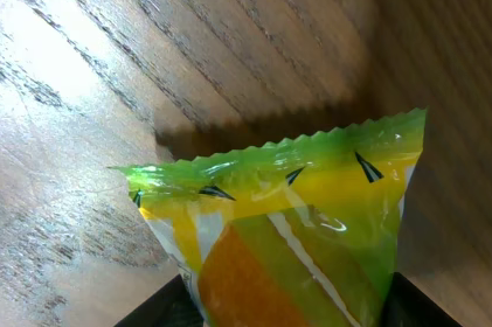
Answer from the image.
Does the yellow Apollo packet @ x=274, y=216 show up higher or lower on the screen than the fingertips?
higher

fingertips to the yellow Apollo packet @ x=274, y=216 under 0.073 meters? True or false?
true

